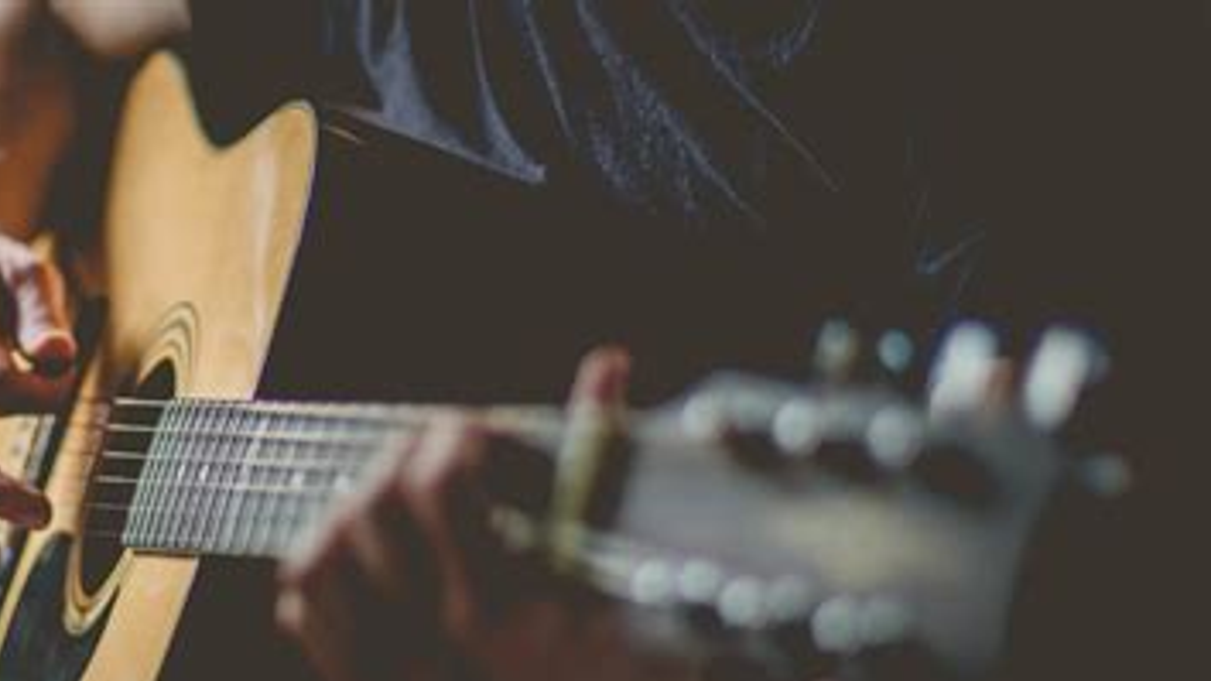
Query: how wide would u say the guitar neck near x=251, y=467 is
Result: Approx. 53 mm
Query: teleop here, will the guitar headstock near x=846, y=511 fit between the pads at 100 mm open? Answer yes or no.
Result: Yes
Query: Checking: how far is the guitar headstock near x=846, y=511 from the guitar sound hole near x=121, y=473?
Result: Approx. 379 mm
